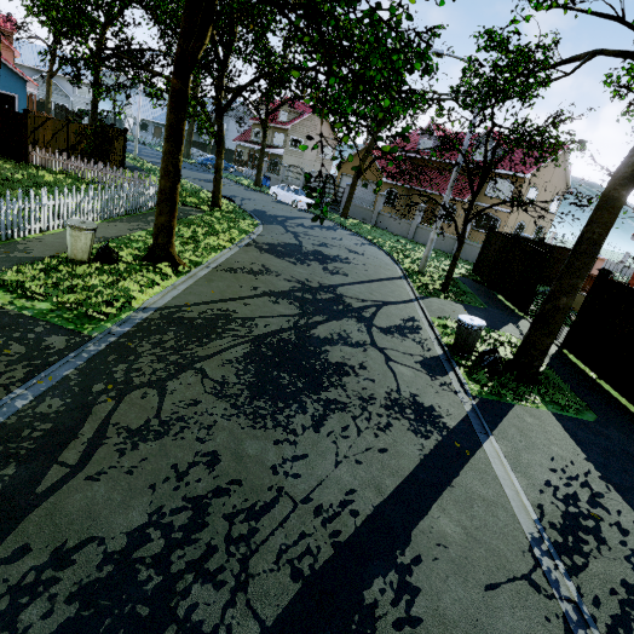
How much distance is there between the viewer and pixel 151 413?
5.33 meters

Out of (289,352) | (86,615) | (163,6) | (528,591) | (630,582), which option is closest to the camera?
(86,615)

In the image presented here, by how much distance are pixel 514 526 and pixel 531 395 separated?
4.18m

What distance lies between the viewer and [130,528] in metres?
3.83

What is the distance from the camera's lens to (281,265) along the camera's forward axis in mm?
13640

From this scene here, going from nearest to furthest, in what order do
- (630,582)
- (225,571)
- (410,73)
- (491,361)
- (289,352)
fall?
(225,571) < (630,582) < (410,73) < (289,352) < (491,361)

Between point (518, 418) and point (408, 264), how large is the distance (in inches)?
476

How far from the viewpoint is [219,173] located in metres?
20.0

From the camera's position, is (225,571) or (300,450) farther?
(300,450)

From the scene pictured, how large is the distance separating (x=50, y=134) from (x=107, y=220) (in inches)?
394

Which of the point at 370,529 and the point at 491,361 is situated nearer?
the point at 370,529

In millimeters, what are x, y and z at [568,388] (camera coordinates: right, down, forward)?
(5768, 1632, 9194)

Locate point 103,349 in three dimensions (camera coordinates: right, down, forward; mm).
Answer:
(-3596, 526, 6437)

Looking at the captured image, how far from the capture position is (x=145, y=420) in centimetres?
517

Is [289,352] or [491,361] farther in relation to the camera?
[491,361]

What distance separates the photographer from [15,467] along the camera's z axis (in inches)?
161

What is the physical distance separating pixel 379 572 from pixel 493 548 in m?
1.59

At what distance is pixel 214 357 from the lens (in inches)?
276

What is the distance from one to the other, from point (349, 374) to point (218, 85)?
16525 millimetres

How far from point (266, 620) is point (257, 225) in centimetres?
1746

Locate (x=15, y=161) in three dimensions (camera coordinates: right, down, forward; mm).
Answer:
(-14233, -7342, 17462)

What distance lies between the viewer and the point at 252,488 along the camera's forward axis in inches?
182

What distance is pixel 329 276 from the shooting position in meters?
13.9
